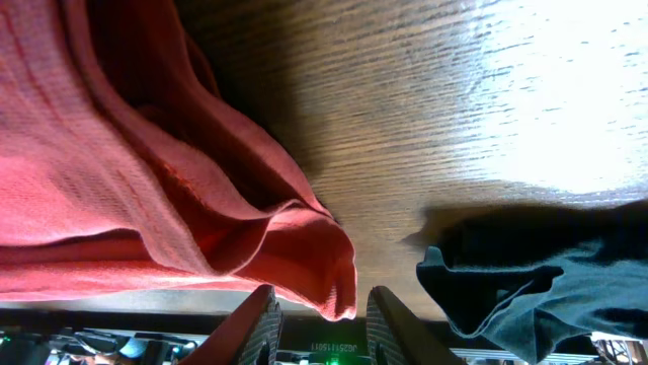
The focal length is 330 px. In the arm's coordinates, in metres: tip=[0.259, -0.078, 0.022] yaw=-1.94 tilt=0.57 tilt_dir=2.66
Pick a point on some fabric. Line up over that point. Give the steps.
Fabric: at (158, 199)
Going straight down, the gripper lands at: (327, 211)
Offset right in the image: about -0.029 m
Offset up in the image: about 0.049 m
Image right, in the arm's axes = (cos(yaw), sin(yaw)) = (cos(-1.94), sin(-1.94)) = (-0.361, -0.933)
Image up, in the arm's axes = (-sin(yaw), cos(yaw)) = (0.933, -0.361)
Move = offset right * image right + offset up * image up = -0.029 * (-0.361, -0.933) + 0.049 * (0.933, -0.361) = (0.056, 0.009) m
Goal = tip + move = (0.259, -0.078) + (0.056, 0.009) = (0.315, -0.069) m
Length of the move = sqrt(0.056^2 + 0.009^2) = 0.057 m
Lined up to begin with (within 0.02 m)? 0.057 >= 0.02, so no
